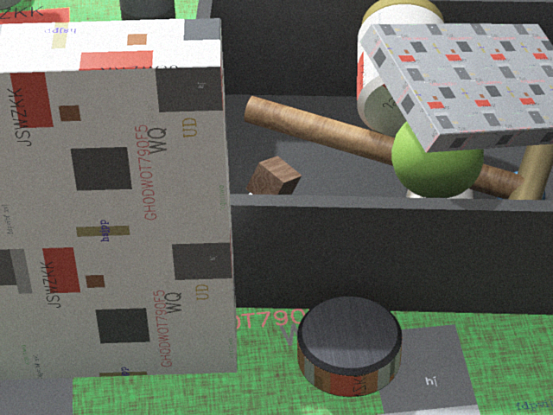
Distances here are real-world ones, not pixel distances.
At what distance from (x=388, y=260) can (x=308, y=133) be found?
16.1cm

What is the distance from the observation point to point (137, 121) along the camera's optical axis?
95.4 centimetres

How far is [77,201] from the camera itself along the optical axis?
1003mm

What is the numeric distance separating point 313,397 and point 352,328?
0.064 m

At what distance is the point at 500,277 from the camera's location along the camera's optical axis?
45.29 inches

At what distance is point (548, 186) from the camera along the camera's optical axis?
4.239 feet

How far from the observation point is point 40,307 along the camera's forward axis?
1078 millimetres

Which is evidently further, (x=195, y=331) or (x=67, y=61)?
(x=195, y=331)

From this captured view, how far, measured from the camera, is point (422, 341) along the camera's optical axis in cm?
115.9

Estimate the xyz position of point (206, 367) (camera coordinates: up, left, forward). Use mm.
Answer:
(-130, 57, 1132)

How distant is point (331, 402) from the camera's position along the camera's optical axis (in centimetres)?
111.4

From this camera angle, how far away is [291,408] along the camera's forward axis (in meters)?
1.110

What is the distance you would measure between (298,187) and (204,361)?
236mm

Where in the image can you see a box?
(467, 82)

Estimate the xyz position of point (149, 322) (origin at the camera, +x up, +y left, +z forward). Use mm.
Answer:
(-91, 99, 1094)

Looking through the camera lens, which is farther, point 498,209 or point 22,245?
point 498,209

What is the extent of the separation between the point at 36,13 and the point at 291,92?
12.40 inches
